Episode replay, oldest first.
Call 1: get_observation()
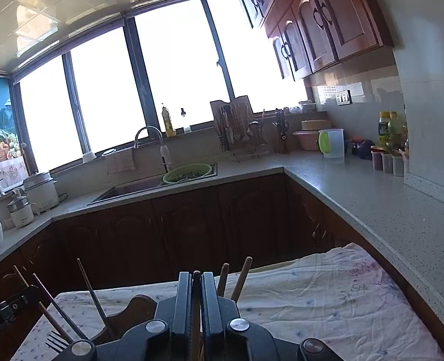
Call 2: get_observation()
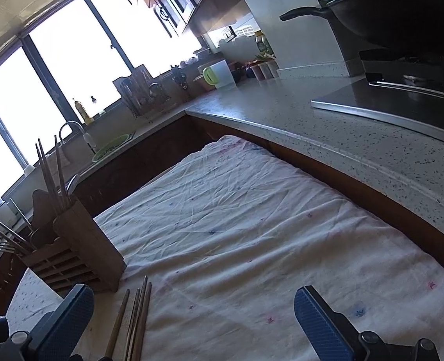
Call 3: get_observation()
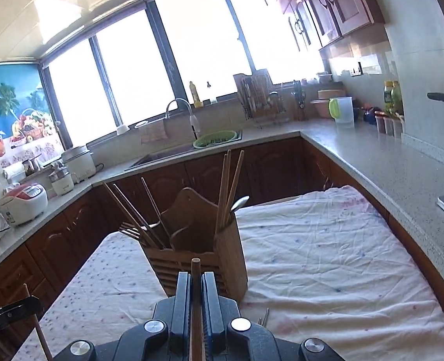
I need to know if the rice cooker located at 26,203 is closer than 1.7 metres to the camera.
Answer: Yes.
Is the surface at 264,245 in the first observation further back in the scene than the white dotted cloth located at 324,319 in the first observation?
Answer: Yes.
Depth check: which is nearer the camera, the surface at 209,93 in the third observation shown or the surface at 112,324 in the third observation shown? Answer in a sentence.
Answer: Looking at the surface at 209,93 in the third observation shown and the surface at 112,324 in the third observation shown, the camera sits closer to the surface at 112,324 in the third observation shown.
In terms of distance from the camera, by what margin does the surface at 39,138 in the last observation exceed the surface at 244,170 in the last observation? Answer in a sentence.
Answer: Relative to the camera, the surface at 39,138 in the last observation is deeper than the surface at 244,170 in the last observation by 0.4 metres.
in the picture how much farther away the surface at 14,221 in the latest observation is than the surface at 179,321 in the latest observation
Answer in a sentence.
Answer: With the surface at 179,321 in the latest observation set to zero depth, the surface at 14,221 in the latest observation sits at 0.9 metres.
